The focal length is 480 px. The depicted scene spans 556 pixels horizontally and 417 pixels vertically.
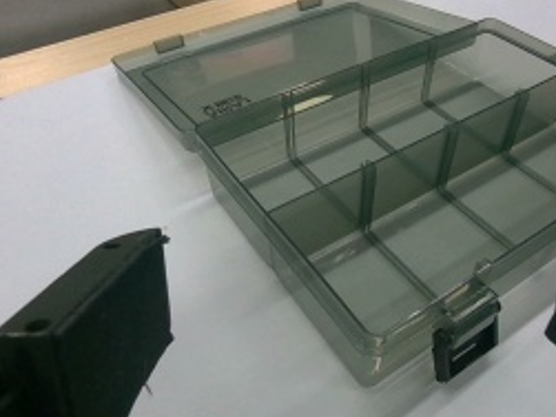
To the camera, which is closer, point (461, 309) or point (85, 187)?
point (461, 309)

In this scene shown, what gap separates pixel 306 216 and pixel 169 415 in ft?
0.293

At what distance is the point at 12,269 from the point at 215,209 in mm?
93

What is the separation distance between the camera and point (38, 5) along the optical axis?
202.4 centimetres

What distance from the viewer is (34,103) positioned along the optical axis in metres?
0.316

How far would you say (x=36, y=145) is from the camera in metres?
0.286

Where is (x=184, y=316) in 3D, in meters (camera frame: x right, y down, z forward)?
(-0.037, 0.044, 0.201)

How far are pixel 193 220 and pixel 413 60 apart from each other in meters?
0.152

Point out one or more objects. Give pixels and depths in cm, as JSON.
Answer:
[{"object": "box", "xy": [410, 207], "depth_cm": 23.1}]

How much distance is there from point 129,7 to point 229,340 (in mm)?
2069

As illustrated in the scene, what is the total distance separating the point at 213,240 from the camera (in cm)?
22.8

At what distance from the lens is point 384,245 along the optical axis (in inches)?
8.51

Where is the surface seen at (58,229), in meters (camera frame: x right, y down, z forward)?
(-0.103, 0.010, 0.239)

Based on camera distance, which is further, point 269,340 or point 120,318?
point 269,340

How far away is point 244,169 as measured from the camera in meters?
0.252

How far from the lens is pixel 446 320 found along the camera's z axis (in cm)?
15.3

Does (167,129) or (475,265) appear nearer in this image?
(475,265)

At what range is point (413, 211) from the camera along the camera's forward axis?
229mm
